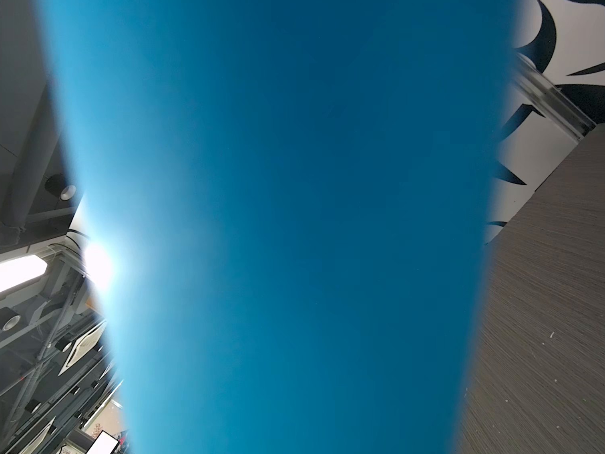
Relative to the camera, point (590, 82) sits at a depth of twenty-two inches.
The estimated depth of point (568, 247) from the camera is twenty inches.
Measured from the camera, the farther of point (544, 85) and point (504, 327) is point (544, 85).
